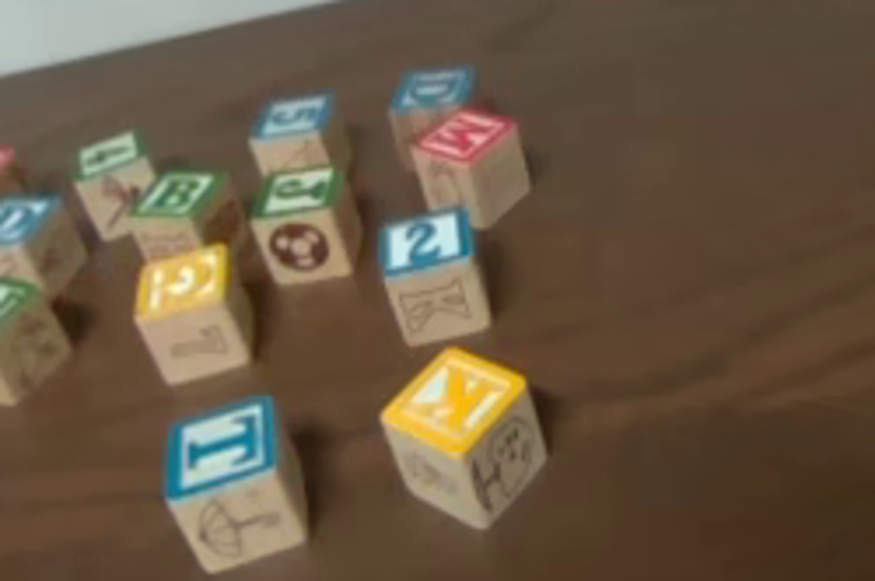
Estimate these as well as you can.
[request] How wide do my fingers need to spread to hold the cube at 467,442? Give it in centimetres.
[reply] 4.1
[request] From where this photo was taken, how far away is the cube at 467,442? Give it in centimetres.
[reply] 28.8
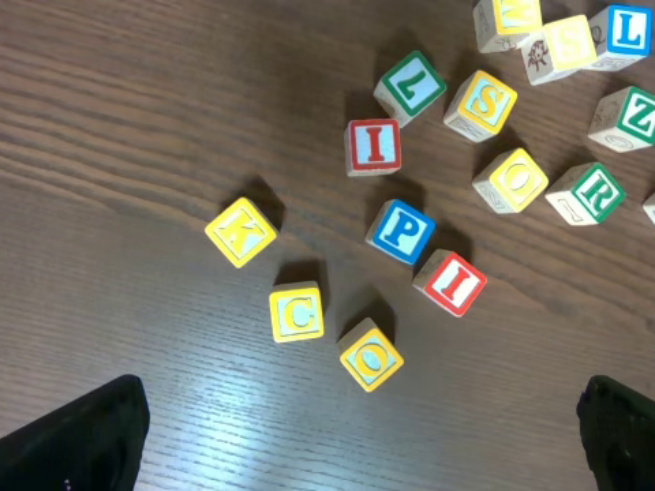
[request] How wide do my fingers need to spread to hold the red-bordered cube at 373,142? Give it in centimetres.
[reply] 3.2
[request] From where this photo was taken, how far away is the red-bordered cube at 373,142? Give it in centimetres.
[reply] 26.0
